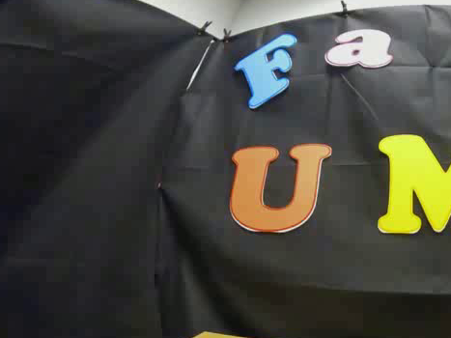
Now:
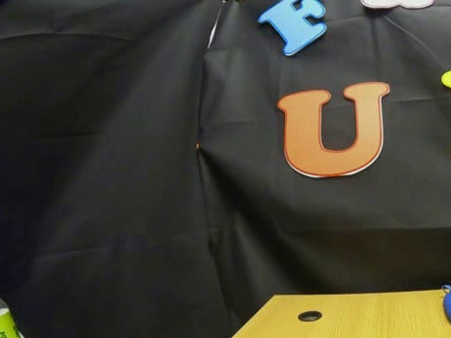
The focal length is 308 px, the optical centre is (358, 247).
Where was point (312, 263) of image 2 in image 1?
[241, 309]
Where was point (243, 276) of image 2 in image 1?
[182, 311]
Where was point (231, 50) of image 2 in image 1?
[205, 95]
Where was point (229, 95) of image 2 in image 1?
[195, 141]
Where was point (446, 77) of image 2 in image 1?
[384, 143]
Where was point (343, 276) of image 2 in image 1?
[265, 324]
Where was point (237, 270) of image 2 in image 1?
[177, 305]
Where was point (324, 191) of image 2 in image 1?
[258, 245]
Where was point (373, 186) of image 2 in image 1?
[301, 245]
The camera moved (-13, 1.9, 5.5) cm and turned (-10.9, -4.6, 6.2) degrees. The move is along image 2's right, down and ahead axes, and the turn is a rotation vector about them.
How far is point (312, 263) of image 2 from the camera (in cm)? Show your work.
Match in image 1: (241, 309)
Lens distortion: too large to triangulate
Depth ≈ 78.6 cm
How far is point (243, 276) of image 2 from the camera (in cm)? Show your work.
Match in image 1: (182, 311)
Lens distortion: too large to triangulate
Depth ≈ 84.4 cm
